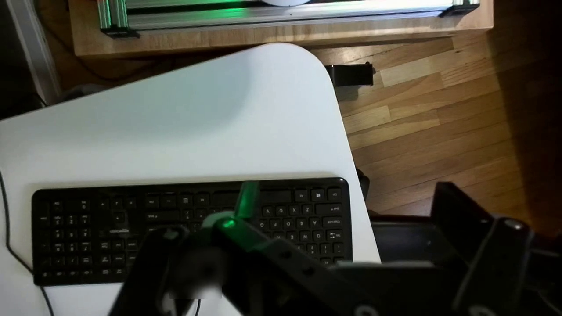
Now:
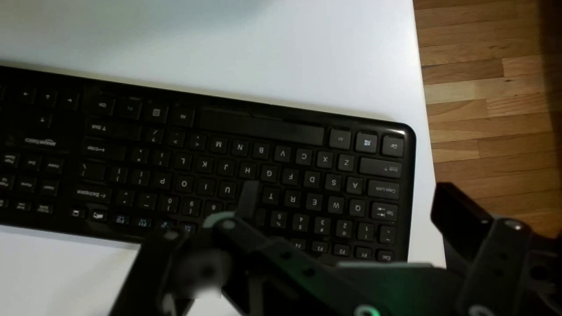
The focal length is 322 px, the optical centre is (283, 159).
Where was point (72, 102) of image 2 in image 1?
[132, 203]
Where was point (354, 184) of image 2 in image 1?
[314, 222]
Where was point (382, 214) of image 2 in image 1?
[333, 237]
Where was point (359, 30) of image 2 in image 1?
[303, 119]
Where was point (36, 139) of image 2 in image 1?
[116, 230]
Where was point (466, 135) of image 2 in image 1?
[427, 107]
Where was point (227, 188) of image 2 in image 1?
hidden
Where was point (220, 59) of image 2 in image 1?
[216, 155]
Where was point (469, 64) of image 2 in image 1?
[421, 43]
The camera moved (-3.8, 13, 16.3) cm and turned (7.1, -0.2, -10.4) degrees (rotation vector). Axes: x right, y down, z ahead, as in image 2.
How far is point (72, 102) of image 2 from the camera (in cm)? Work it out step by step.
Match in image 1: (132, 203)
Lens distortion: small
With the camera's turn undone = (132, 203) rotated by (-7.1, 0.2, 10.4) degrees = (121, 215)
Shift in y = 215 − 102 = 113 px
Pixels from centre = 215 − 159 = 56 px
Depth = (focal length × move down − pixels from centre × move ahead) ÷ shift = (322 × 13 − 56 × 16.3) ÷ 113 = (4186 − 912.8) ÷ 113 = 3273.2 ÷ 113 = 29.0 cm
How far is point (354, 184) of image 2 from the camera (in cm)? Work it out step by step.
Match in image 1: (314, 222)
Lens distortion: small
With the camera's turn undone = (314, 222) rotated by (-7.1, 0.2, 10.4) degrees = (300, 269)
Shift in y = 269 − 184 = 85 px
Pixels from centre = 269 − 159 = 110 px
Depth = (focal length × move down − pixels from centre × move ahead) ÷ shift = (322 × 13 − 110 × 16.3) ÷ 85 = (4186 − 1793) ÷ 85 = 2393 ÷ 85 = 28.2 cm
